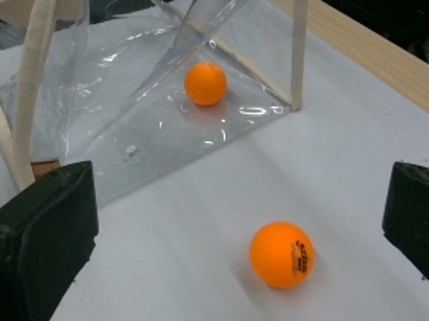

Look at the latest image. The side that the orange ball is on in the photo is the right.
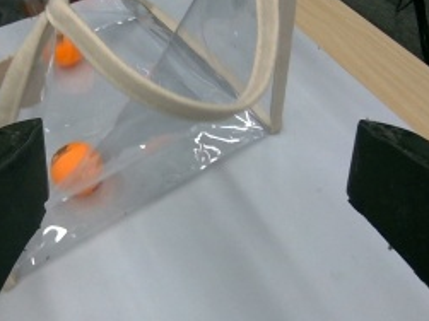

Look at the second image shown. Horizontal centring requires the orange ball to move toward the right.
